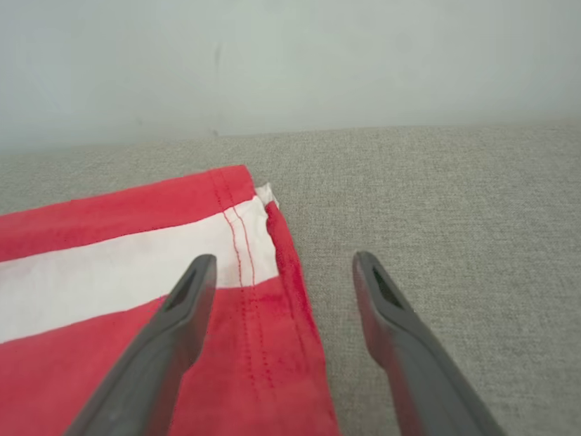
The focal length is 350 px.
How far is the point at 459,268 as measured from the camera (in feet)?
0.43

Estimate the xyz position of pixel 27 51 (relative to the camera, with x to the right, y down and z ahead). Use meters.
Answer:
(-0.277, -0.174, 0.377)

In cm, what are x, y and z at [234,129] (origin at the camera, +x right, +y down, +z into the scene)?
(-6.4, -10.1, 41.1)

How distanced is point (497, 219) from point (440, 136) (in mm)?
74

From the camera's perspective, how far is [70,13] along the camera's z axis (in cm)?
34.5

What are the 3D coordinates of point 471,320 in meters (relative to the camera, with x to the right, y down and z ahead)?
(0.063, 0.036, 0.116)

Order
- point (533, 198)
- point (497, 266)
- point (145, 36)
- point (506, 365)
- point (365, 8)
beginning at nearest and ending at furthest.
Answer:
point (506, 365), point (497, 266), point (533, 198), point (365, 8), point (145, 36)

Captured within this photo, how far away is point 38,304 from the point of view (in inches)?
5.87

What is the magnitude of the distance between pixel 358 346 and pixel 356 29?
30.1 cm

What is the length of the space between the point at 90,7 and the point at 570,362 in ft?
1.44

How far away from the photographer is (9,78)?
400 millimetres

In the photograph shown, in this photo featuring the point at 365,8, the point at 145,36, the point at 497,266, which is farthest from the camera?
the point at 145,36

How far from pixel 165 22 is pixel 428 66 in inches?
9.89

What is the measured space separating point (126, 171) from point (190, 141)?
49mm

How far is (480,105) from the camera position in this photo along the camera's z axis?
354mm

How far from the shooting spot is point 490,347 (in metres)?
0.11

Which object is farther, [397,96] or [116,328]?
[397,96]

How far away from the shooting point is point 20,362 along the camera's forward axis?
12.8cm

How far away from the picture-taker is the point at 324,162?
7.97 inches

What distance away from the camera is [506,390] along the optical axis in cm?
9.8

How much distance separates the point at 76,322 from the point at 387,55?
1.081ft

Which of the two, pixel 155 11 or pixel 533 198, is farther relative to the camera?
pixel 155 11
